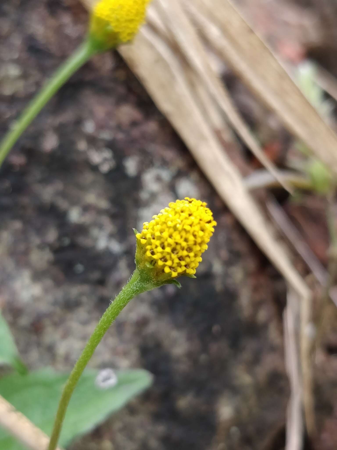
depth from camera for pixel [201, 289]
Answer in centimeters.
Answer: 8.0 centimeters
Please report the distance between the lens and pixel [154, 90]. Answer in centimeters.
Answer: 8.4 centimeters
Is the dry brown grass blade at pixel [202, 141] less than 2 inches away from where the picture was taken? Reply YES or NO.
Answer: NO
